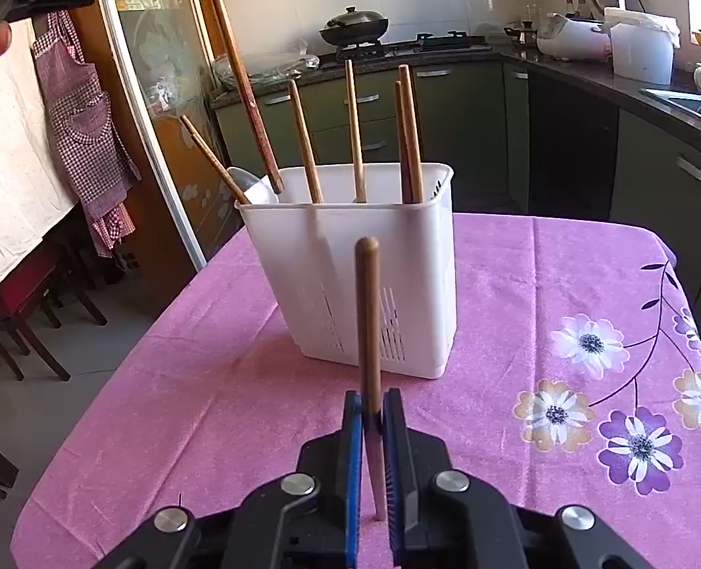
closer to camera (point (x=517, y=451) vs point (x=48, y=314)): Point (x=517, y=451)
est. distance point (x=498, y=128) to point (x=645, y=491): 1.77 m
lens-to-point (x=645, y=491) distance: 0.19 m
